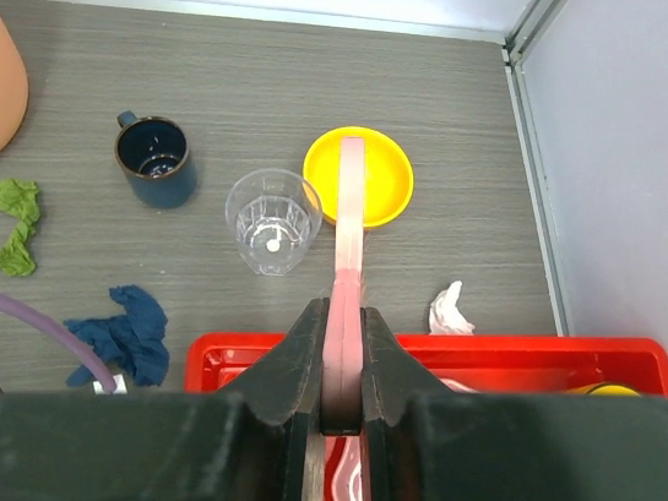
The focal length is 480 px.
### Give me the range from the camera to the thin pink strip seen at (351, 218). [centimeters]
Roughly 16.4 cm.

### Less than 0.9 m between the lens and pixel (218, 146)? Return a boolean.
true

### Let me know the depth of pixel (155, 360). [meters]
Roughly 0.436 m from the viewpoint.

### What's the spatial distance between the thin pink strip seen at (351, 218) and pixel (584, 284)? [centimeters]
My estimate is 48.8 cm.

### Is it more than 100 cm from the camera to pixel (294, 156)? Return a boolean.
false

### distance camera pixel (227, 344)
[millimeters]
I'd estimate 381 mm.

